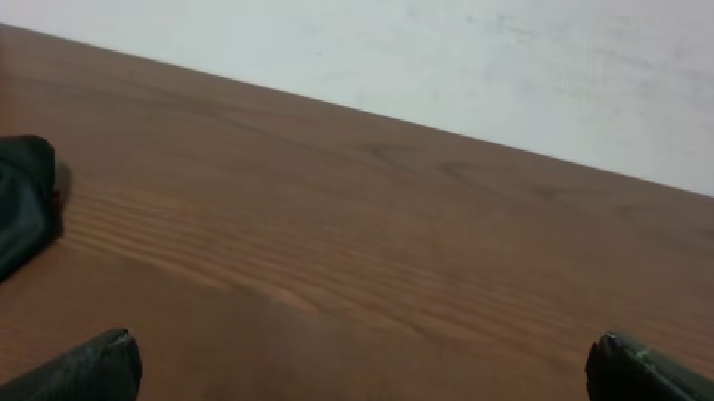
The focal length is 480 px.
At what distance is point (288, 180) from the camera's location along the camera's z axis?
1.490ft

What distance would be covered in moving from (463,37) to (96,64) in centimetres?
44.7

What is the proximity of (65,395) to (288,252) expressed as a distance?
0.295 metres

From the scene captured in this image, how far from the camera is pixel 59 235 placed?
0.340 m

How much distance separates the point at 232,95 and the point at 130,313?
35.1cm

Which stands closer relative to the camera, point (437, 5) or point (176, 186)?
point (176, 186)

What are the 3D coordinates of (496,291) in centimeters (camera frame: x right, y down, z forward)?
(11.1, 7.2, 37.9)

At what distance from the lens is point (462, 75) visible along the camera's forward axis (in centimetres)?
58.1

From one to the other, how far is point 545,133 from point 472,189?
0.560ft

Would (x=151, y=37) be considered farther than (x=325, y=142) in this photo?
Yes

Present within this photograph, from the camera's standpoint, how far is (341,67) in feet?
1.962

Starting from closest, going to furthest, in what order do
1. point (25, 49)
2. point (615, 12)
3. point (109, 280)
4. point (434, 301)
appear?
point (109, 280), point (434, 301), point (615, 12), point (25, 49)

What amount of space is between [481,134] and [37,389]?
23.45 inches

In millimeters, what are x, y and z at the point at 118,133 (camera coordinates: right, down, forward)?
(-230, -65, 465)

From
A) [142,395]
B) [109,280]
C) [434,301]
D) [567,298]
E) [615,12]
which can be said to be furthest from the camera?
[615,12]

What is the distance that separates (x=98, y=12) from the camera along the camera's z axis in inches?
24.00

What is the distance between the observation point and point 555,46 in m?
0.548

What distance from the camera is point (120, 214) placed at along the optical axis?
1.215 feet

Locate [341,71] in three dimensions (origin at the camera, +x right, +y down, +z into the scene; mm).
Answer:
(-19, -163, 601)

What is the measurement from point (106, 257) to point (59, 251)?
0.031 meters

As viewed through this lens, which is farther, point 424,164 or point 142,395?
point 424,164

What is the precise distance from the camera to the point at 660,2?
50.7 centimetres

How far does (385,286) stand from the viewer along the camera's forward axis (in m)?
0.360
